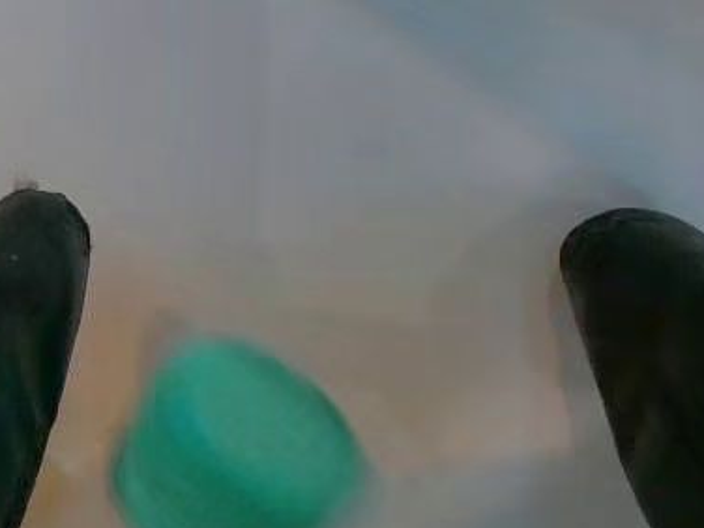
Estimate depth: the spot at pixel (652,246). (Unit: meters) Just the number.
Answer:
0.091
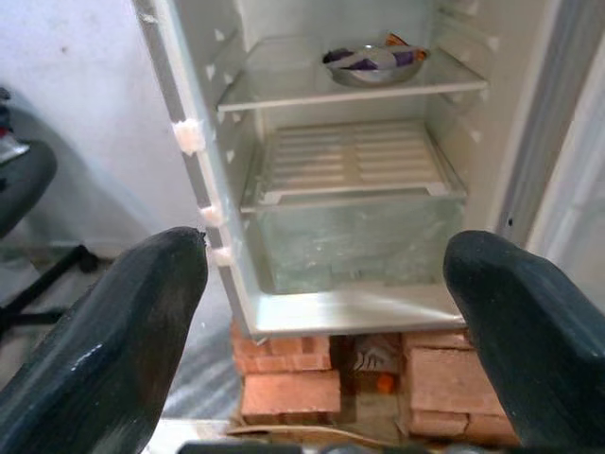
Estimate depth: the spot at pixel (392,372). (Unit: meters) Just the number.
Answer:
0.906
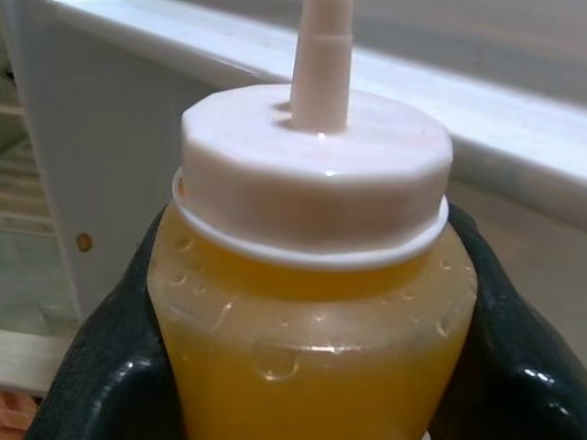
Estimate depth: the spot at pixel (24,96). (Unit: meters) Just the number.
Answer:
0.223
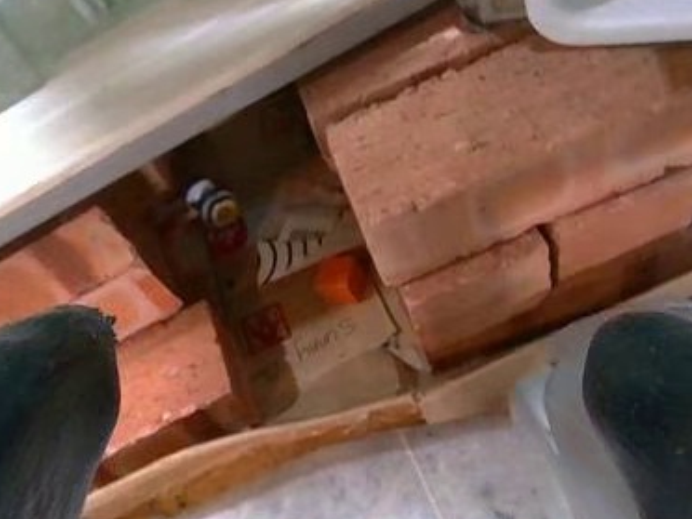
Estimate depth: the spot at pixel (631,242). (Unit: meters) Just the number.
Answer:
0.495
